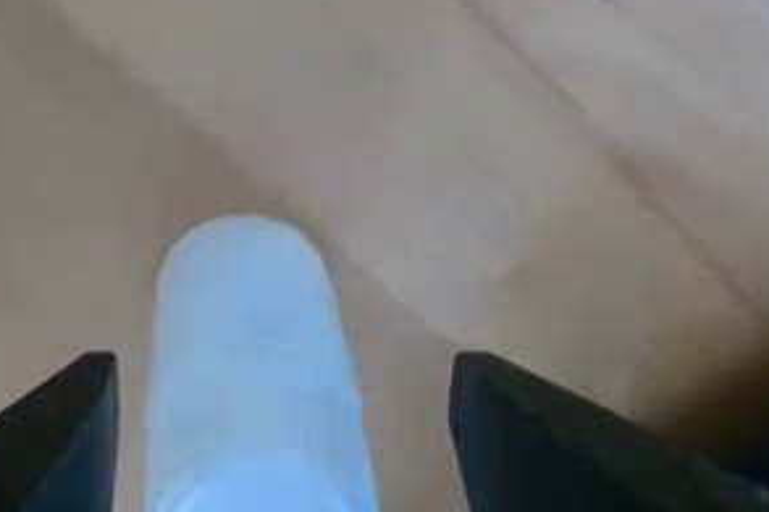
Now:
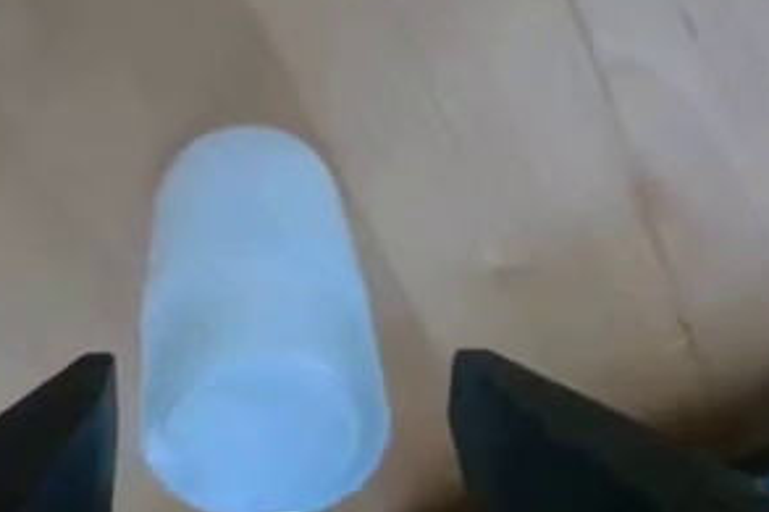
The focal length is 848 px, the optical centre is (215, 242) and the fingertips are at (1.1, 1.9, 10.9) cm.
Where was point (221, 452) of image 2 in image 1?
out of view
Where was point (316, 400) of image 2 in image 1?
[305, 492]
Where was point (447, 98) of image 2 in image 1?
[394, 136]
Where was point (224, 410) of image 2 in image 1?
out of view
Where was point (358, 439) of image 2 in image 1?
out of view
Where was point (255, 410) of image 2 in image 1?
[254, 508]
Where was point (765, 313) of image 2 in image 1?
out of view
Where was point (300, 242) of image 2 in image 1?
[270, 329]
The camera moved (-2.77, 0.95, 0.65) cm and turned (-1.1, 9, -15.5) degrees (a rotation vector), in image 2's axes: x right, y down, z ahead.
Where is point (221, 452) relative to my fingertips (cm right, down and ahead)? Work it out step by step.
In image 1: out of view, so can't triangulate
Depth: about 10.7 cm
Right of the camera = (x - centre x) * depth / focal length = (221 - 215) * 10.7 / 848 = 0.1 cm
Down from the camera = (y - centre y) * depth / focal length = (452 - 242) * 10.7 / 848 = 2.6 cm
Offset = (right, down, depth) - fingertips = (0.1, 2.6, 10.7) - (1.1, 1.9, 10.9) = (-1.0, 0.7, -0.2) cm
Would the fingertips close on that exact spot? yes
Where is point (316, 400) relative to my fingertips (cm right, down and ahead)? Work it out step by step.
In image 1: (305, 492)
Lens distortion: small
Without the rotation = (305, 492) rotated by (1.1, -9, 15.5) degrees = (105, 472)
Disparity in x = 105 - 316 = -211 px
Pixels from centre = 105 - 215 = -110 px
Depth = (focal length * move right - pixels from centre * move ahead) / disparity = (848 * (-2.77) - (-110) * 0.65) / (-211) = (-2348.96 - (-71.5)) / (-211) = -2277.46 / (-211) = 10.8 cm
Right of the camera = (x - centre x) * depth / focal length = (316 - 215) * 10.8 / 848 = 1.3 cm
Down from the camera = (y - centre y) * depth / focal length = (400 - 242) * 10.8 / 848 = 2.0 cm
Offset = (right, down, depth) - fingertips = (1.3, 2.0, 10.8) - (1.1, 1.9, 10.9) = (0.2, 0.1, -0.1) cm
Would the fingertips close on that exact spot? yes
